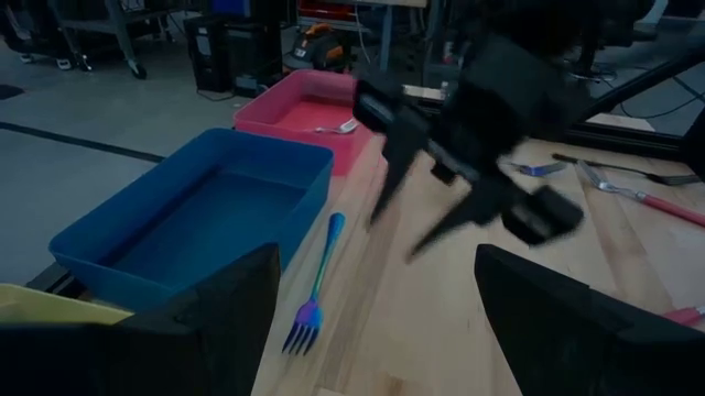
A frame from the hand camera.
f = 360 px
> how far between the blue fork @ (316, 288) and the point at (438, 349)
About 129 mm
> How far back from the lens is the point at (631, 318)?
About 64 mm
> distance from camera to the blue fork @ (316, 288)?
About 359 mm
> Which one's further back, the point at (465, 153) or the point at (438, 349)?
The point at (438, 349)
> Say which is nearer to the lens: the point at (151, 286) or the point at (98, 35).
The point at (151, 286)
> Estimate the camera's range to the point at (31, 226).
About 1611 mm
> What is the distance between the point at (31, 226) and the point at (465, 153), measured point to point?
About 2069 mm
